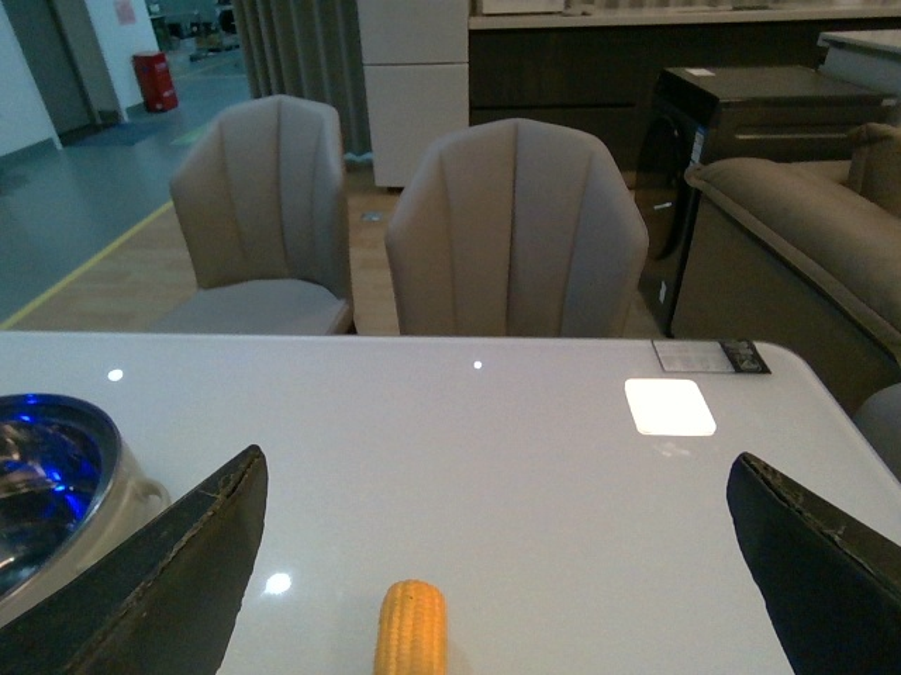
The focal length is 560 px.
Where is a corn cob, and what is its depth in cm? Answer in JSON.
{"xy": [411, 629], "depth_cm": 36.7}
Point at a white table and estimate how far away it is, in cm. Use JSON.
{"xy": [563, 533], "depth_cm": 51.1}
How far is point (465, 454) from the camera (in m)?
0.603
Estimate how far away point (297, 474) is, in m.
0.579
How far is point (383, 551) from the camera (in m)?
0.494
